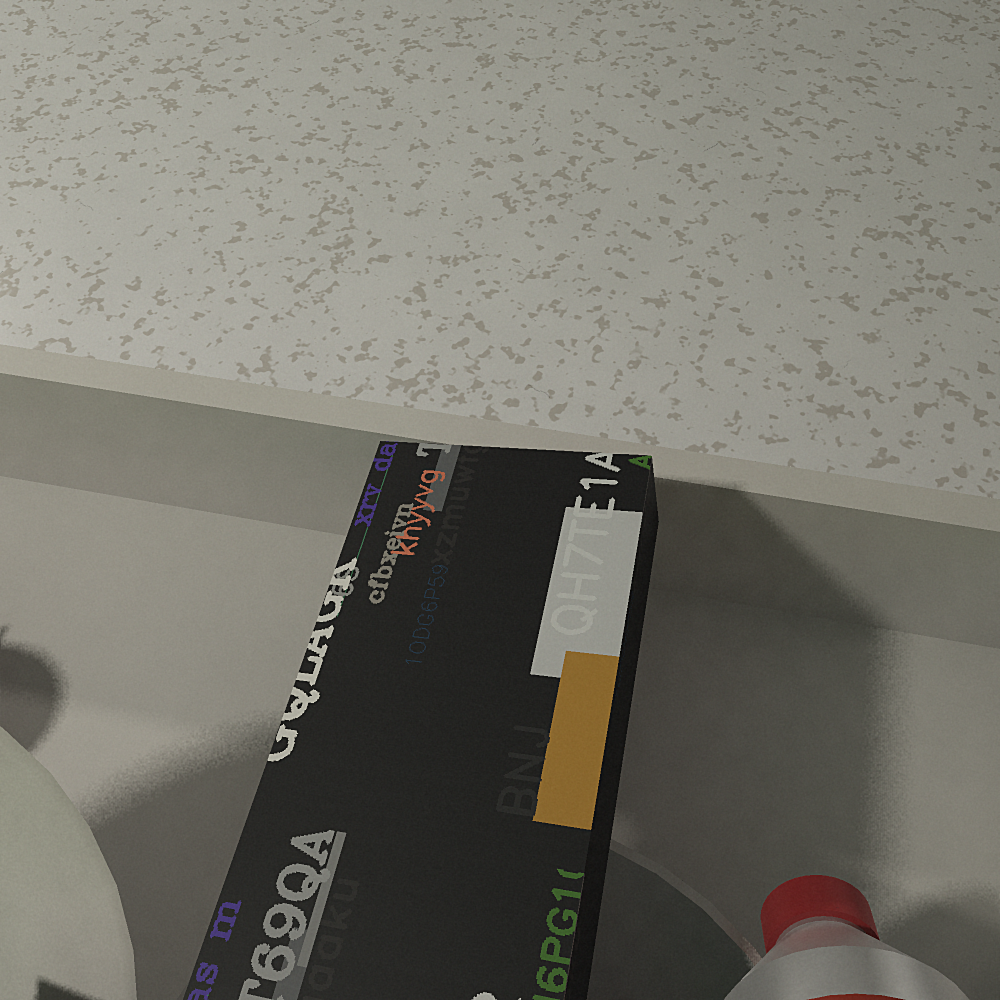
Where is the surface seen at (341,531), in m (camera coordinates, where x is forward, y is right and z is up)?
(0.420, -0.066, -0.013)

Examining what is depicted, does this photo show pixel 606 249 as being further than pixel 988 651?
Yes

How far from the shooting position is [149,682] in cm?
38.2

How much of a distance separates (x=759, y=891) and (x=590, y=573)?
0.434 feet

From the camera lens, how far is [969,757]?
0.36m

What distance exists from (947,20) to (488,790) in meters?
0.64

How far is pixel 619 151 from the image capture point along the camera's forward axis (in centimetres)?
58.2

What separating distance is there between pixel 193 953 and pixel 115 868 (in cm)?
4.1

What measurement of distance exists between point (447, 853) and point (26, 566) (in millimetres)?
251

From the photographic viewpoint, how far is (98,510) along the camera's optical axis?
43.0cm

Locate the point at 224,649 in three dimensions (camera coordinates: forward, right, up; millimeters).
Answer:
(391, -107, -58)

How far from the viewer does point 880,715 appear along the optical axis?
0.37 m

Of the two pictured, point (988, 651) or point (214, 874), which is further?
point (988, 651)

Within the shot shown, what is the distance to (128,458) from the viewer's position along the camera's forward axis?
16.09 inches

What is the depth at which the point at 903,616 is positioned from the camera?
0.38 metres

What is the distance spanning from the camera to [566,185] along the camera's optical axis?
564mm

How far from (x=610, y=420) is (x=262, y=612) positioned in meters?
0.18

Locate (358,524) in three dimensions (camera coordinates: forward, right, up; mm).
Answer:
(318, -45, -8)

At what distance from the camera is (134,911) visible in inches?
13.13

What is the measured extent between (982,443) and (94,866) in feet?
1.29

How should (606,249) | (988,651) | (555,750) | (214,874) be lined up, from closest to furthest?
1. (555,750)
2. (214,874)
3. (988,651)
4. (606,249)

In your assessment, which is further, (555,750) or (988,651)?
(988,651)

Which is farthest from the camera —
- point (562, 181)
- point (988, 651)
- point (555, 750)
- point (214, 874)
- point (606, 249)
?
point (562, 181)
